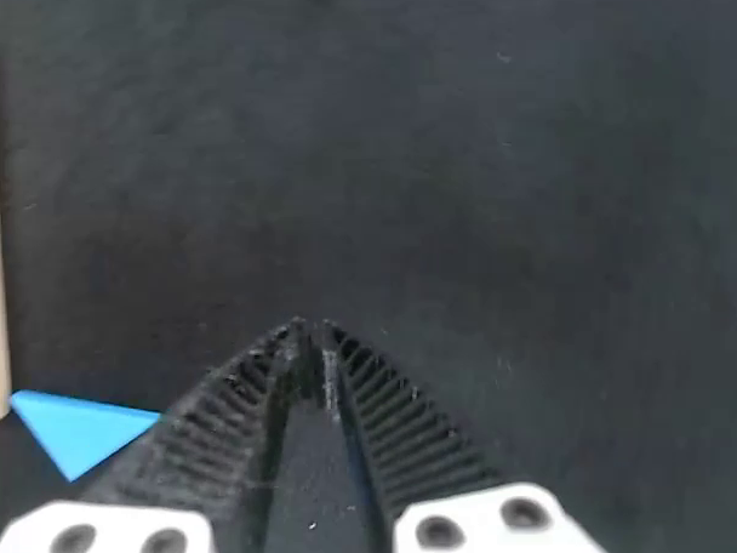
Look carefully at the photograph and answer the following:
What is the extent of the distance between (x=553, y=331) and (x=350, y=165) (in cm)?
9.8

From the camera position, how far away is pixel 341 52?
194 mm

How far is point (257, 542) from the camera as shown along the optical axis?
0.095m

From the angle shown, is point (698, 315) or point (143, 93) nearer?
point (143, 93)

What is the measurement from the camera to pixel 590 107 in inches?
8.15

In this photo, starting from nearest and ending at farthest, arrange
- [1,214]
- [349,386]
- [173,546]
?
1. [173,546]
2. [349,386]
3. [1,214]

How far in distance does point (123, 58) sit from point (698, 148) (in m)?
0.213

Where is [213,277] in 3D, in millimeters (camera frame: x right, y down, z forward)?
(-54, 0, 192)

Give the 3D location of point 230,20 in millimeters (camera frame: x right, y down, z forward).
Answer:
(-48, -89, 188)

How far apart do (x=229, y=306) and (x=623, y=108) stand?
6.42 inches

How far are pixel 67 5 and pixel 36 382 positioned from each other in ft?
0.420

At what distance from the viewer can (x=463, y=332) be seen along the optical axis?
0.206 metres

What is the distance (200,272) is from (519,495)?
14.1 centimetres

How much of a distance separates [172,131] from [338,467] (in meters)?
0.133

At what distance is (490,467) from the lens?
89mm

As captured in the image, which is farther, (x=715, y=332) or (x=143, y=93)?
(x=715, y=332)

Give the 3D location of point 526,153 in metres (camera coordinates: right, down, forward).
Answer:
(0.058, -0.046, 0.205)

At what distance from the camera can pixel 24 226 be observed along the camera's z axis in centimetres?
18.3

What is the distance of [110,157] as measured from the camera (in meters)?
0.186

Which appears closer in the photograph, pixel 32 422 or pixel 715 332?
pixel 32 422

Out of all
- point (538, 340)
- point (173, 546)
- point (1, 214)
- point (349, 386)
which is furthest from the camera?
point (538, 340)

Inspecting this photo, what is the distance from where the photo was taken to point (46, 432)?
0.605 ft

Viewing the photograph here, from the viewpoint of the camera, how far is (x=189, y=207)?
19.0 cm
